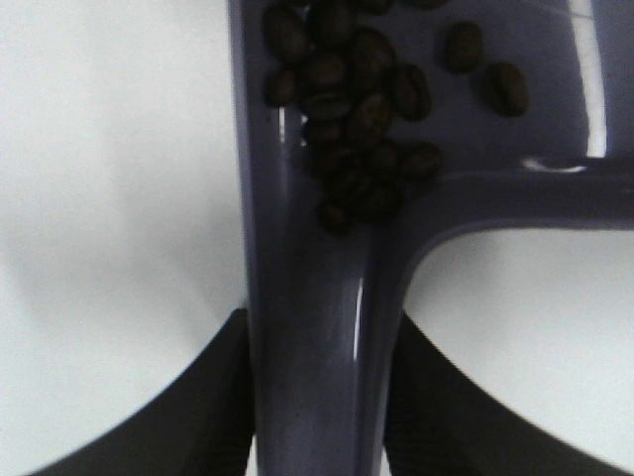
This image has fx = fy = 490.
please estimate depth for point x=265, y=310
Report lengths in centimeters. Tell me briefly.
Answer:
I'd say 13.8cm.
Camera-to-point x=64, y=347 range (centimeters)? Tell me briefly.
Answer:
I'd estimate 14.7cm.
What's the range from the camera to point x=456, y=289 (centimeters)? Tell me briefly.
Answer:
Around 13.1cm.
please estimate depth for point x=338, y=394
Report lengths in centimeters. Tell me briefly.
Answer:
Somewhere near 14.9cm.
